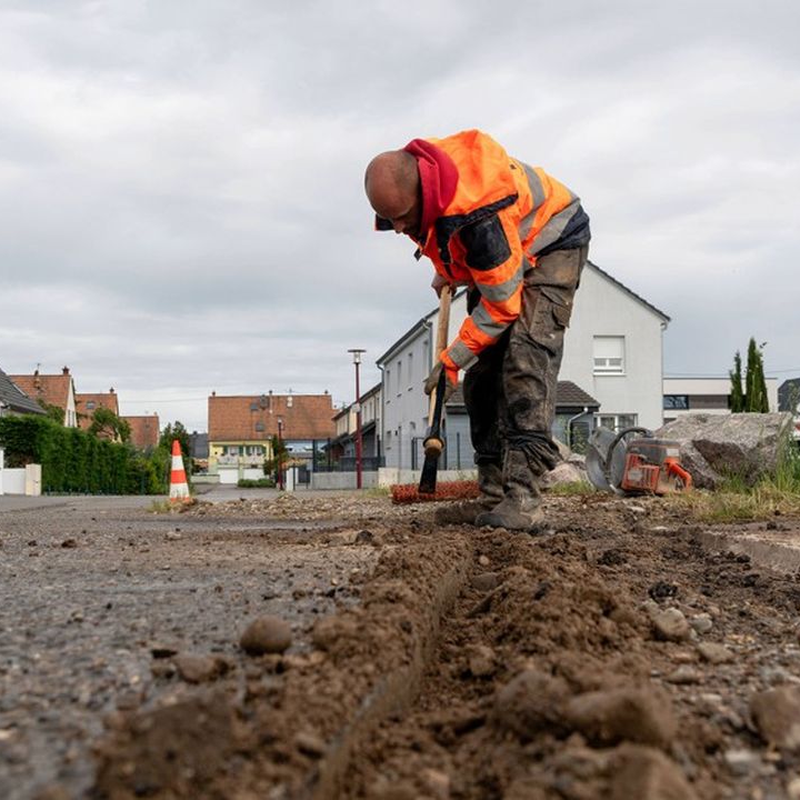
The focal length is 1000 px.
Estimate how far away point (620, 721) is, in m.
1.246
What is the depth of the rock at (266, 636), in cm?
170.5
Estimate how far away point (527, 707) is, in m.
1.375
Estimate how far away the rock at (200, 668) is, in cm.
153.8
